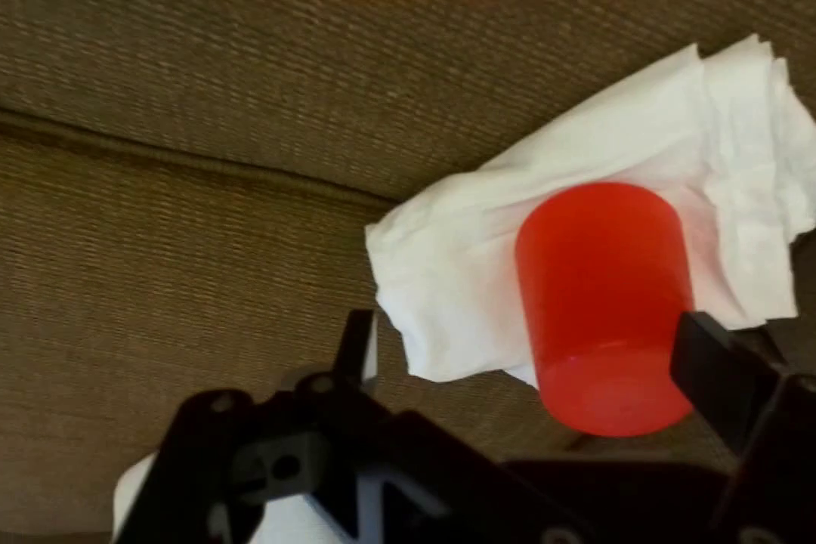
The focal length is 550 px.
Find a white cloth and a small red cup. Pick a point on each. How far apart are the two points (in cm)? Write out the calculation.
White cloth: pixel (701, 131), depth ≈ 21.9 cm
Small red cup: pixel (600, 250), depth ≈ 21.5 cm
Offset across the image ≈ 6.3 cm
Depth offset = 21.9 - 21.5 = 0.4 cm
Straight-line distance = sqrt(offset across the image^2 + depth offset^2) = sqrt(6.3^2 + 0.4^2) = 6.3 cm
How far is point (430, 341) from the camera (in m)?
0.288
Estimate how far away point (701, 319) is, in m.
0.150
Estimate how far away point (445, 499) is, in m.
0.079
